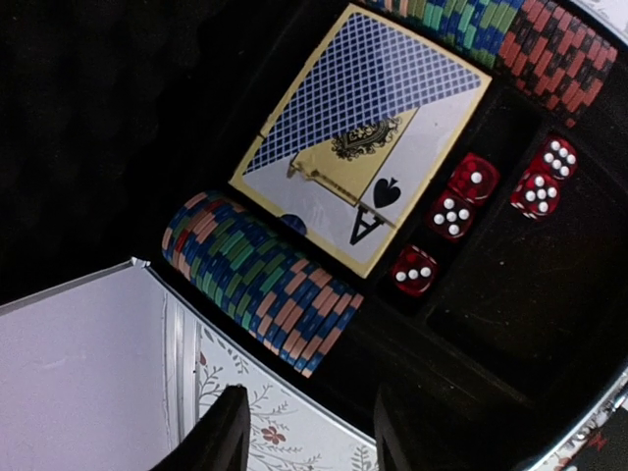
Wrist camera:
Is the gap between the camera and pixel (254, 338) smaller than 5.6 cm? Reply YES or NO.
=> NO
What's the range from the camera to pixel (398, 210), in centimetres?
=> Its depth is about 11.4 cm.
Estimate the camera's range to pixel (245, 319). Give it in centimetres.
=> Close to 11.9 cm.
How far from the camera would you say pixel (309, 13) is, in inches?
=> About 4.5 in.
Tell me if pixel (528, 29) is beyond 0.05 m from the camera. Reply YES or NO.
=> YES
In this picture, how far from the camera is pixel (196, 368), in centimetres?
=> 18.1 cm from the camera.
